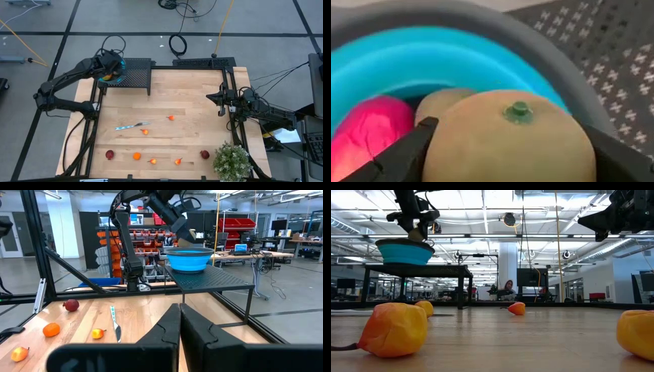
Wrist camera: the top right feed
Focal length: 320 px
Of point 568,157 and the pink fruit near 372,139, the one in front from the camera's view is point 568,157.
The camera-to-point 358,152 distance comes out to 170 millimeters.
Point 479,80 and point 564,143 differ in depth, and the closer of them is point 564,143.
